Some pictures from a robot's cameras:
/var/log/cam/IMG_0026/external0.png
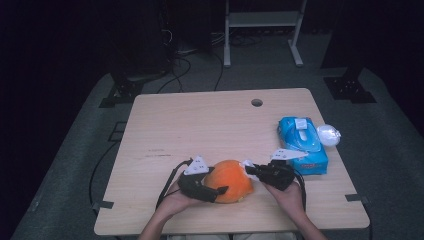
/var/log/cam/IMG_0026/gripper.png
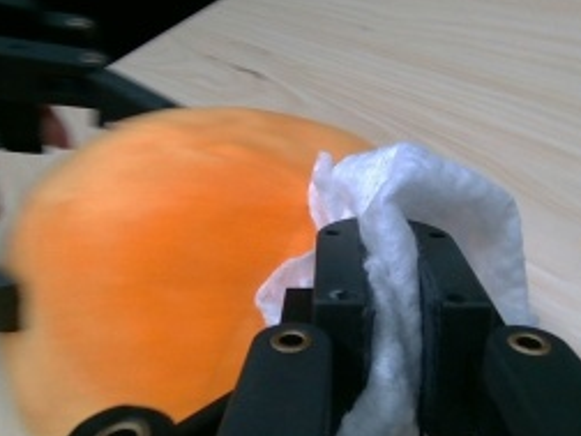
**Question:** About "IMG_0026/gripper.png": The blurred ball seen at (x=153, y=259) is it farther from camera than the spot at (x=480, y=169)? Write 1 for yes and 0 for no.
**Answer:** 0

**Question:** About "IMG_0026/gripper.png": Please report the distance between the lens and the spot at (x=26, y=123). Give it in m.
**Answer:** 0.181 metres.

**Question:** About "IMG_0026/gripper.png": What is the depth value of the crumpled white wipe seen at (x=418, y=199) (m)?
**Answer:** 0.107 metres.

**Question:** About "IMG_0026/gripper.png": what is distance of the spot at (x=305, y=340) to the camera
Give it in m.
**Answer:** 0.069 metres.

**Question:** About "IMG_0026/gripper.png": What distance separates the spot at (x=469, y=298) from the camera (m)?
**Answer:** 0.071 metres.

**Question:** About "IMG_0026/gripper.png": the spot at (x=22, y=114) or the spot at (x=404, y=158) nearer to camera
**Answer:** The spot at (x=404, y=158).

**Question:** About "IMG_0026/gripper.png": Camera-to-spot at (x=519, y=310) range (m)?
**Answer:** 0.104 metres.

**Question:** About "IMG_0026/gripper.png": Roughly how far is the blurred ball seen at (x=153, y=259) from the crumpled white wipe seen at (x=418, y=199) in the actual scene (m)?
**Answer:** 0.058 metres.

